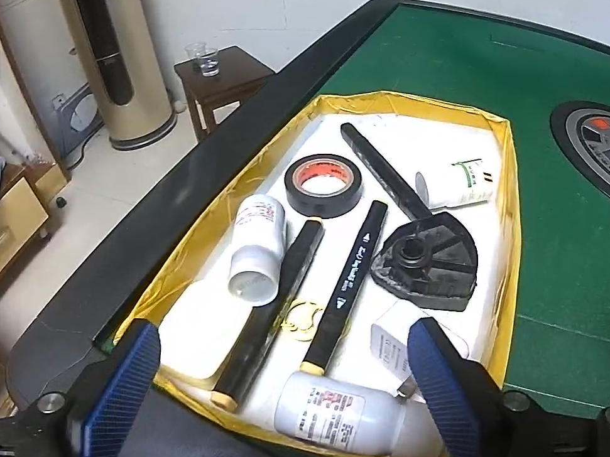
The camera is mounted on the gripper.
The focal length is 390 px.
[request] Would the gripper, opening to 120 millimetres, be too small for the black tape roll? Reply YES or NO.
[reply] NO.
[request] The white bottle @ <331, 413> doesn't move. Which way, right or left, does the cup need to travel in the image to reach it?
[reply] Right.
[request] The location of the black tape roll @ <327, 206>: how do I move the cup @ <205, 56> there, using the camera's left/right, up/down and forward/back?
[reply] 273 millimetres right, 497 millimetres down, 842 millimetres back.
